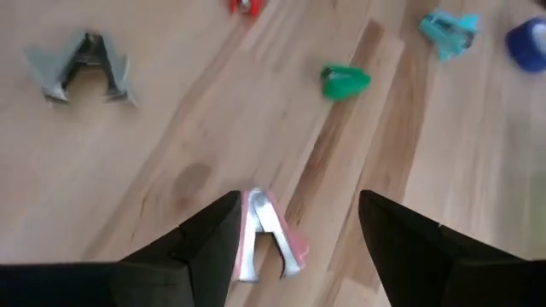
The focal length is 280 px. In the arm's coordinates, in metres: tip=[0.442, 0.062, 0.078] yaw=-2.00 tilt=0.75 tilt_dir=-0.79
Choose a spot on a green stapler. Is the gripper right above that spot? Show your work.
Green stapler: at (345, 81)
Where the gripper would land: (259, 218)
Error right in the image ≈ 0.063 m
Error up in the image ≈ 0.107 m
Image right, in the arm's axes = (cos(yaw), sin(yaw)) = (cos(-2.00), sin(-2.00)) = (-0.416, -0.909)
Image up, in the arm's axes = (-sin(yaw), cos(yaw)) = (0.909, -0.416)
Move = error right * image right + error up * image up = 0.063 * (-0.416, -0.909) + 0.107 * (0.909, -0.416) = (0.071, -0.102) m
New position = tip + move = (0.442, 0.062) + (0.071, -0.102) = (0.513, -0.040) m
Length of the move = sqrt(0.071^2 + (-0.102)^2) = 0.124 m
Lined up (within 0.02 m)? 0.124 >= 0.02, so no
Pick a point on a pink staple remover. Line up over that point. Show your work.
Pink staple remover: at (275, 223)
Where the gripper would land: (259, 218)
Error right in the image ≈ 0.011 m
Error up in the image ≈ -0.003 m
Image right, in the arm's axes = (cos(yaw), sin(yaw)) = (cos(-2.00), sin(-2.00)) = (-0.416, -0.909)
Image up, in the arm's axes = (-sin(yaw), cos(yaw)) = (0.909, -0.416)
Move = error right * image right + error up * image up = 0.011 * (-0.416, -0.909) + (-0.003) * (0.909, -0.416) = (-0.007, -0.009) m
New position = tip + move = (0.442, 0.062) + (-0.007, -0.009) = (0.435, 0.053) m
Length of the move = sqrt((-0.007)^2 + (-0.009)^2) = 0.011 m
Lined up to begin with (within 0.02 m)? 0.011 < 0.02, so yes
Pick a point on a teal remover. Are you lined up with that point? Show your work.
Teal remover: at (448, 31)
Where the gripper would land: (259, 218)
Error right in the image ≈ 0.188 m
Error up in the image ≈ 0.190 m
Image right, in the arm's axes = (cos(yaw), sin(yaw)) = (cos(-2.00), sin(-2.00)) = (-0.416, -0.909)
Image up, in the arm's axes = (-sin(yaw), cos(yaw)) = (0.909, -0.416)
Move = error right * image right + error up * image up = 0.188 * (-0.416, -0.909) + 0.190 * (0.909, -0.416) = (0.095, -0.250) m
New position = tip + move = (0.442, 0.062) + (0.095, -0.250) = (0.537, -0.188) m
Length of the move = sqrt(0.095^2 + (-0.250)^2) = 0.267 m
Lined up (within 0.02 m)? 0.267 >= 0.02, so no
